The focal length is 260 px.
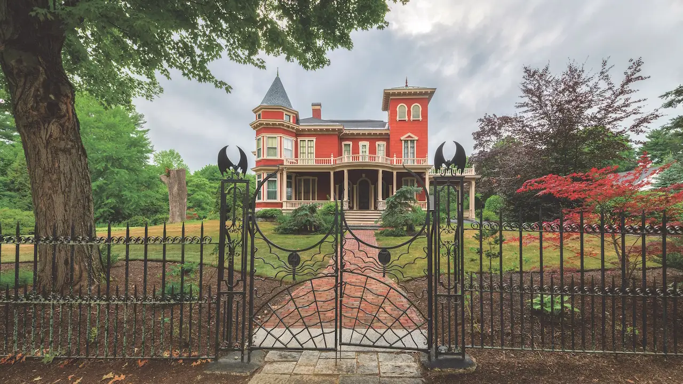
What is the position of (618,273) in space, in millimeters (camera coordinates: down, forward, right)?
(1741, 5457, 5881)

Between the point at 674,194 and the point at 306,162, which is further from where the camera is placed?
the point at 306,162

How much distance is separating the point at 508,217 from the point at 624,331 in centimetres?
1161

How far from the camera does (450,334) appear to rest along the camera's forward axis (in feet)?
8.75

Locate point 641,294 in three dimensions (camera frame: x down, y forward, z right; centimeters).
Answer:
(110, 275, 321)

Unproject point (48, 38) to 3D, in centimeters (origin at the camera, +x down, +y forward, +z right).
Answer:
(-239, 399, -455)

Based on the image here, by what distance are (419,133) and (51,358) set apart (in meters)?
20.8

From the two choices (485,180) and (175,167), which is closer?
(485,180)

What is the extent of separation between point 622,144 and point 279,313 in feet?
47.6

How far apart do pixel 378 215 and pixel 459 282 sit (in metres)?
13.8

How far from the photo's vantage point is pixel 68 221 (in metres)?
3.91

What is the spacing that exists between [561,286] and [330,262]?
6.08 meters

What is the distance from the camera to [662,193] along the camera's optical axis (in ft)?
12.4

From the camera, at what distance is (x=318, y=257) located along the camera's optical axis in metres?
8.30

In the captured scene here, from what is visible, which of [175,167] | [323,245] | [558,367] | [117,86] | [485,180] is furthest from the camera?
[175,167]

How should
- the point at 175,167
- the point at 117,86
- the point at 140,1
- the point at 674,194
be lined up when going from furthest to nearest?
the point at 175,167
the point at 117,86
the point at 140,1
the point at 674,194

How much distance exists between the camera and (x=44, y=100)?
12.3ft

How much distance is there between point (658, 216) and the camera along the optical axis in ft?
13.3

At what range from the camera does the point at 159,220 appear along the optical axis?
1989cm

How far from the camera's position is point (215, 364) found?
2.77 m

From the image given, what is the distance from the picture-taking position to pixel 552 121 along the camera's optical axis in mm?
11797

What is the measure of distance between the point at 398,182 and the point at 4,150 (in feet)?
97.5

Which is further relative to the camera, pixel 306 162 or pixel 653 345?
pixel 306 162
